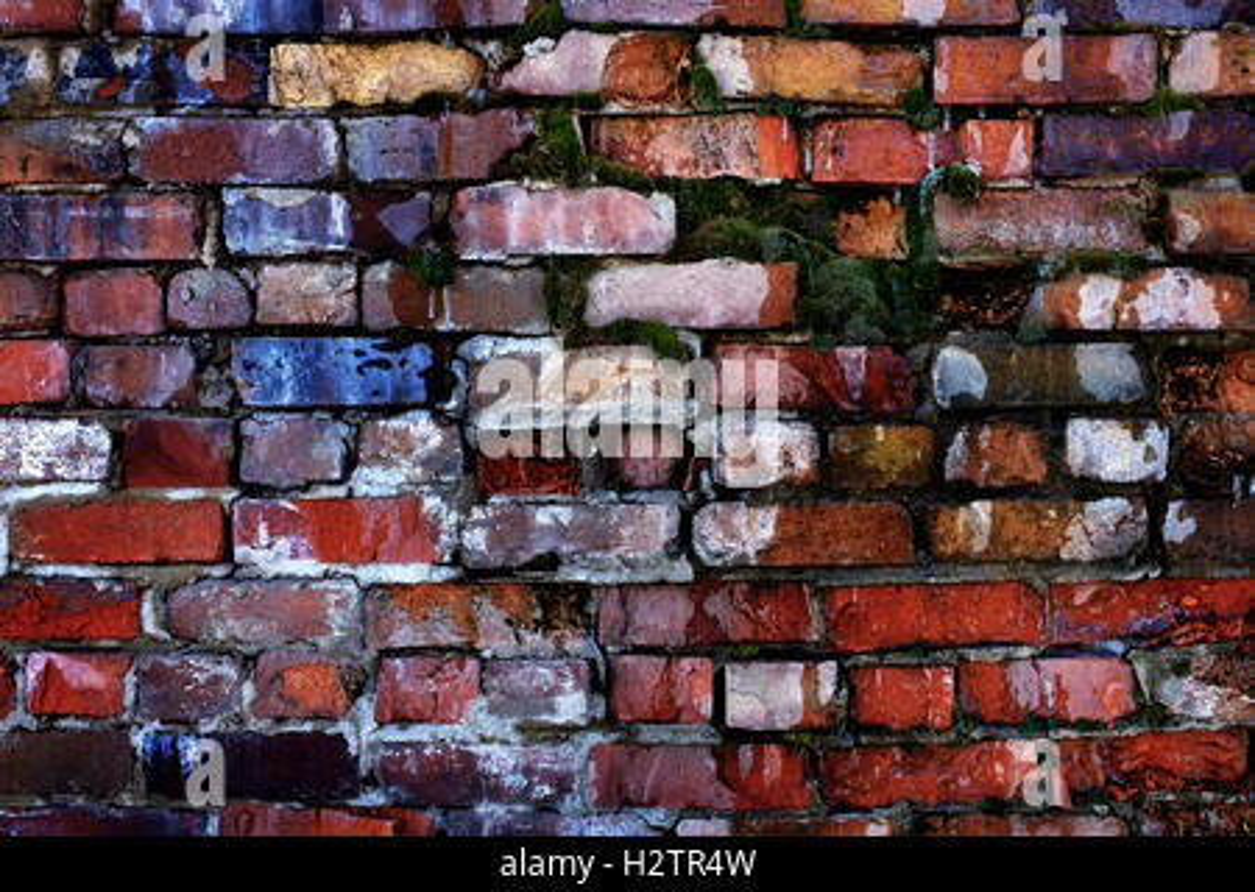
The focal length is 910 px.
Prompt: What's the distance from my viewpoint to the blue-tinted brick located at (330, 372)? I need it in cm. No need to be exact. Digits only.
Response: 90

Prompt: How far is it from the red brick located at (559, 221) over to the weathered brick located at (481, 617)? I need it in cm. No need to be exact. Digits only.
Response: 40

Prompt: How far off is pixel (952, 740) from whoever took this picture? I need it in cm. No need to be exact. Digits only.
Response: 92

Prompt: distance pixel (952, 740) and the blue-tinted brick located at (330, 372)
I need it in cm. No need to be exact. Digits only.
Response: 72

